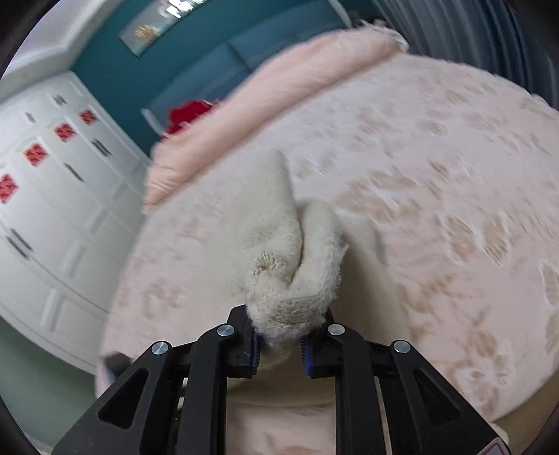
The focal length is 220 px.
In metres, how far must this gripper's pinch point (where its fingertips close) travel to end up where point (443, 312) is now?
0.18

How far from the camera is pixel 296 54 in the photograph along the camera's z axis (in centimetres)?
94.4

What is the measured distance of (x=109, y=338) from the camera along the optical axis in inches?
20.59

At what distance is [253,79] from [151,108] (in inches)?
43.43

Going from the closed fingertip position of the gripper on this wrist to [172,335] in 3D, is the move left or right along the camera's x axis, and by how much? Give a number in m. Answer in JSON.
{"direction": "left", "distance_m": 0.224}

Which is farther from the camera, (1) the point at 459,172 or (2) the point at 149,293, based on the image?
(2) the point at 149,293

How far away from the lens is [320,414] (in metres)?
0.17

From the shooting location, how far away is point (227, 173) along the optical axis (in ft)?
2.42

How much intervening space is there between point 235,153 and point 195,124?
520mm

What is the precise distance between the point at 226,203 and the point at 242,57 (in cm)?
149.0

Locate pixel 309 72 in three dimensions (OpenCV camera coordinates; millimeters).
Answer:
(138, -793, 829)

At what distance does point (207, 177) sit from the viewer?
85.4 cm

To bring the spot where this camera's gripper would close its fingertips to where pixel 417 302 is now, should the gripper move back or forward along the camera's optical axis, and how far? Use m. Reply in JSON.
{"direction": "forward", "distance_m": 0.065}

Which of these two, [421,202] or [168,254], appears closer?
[421,202]

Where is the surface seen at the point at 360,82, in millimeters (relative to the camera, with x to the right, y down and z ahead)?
(340, -655, 712)

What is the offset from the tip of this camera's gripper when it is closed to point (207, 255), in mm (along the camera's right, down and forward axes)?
(-165, 7, 336)

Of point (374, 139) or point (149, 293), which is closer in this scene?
point (374, 139)

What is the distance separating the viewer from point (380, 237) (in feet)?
0.90

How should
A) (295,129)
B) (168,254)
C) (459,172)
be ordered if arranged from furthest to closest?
(295,129) → (168,254) → (459,172)

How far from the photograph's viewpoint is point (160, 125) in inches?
61.51

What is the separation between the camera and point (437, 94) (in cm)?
39.6

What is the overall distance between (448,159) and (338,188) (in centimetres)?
21.8

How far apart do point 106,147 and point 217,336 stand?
227.7 cm

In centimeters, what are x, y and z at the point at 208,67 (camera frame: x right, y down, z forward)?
(-59.2, -136.5, 129.8)

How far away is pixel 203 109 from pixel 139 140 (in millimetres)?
1178

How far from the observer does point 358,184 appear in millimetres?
358

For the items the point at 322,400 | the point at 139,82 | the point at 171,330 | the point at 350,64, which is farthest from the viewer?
the point at 139,82
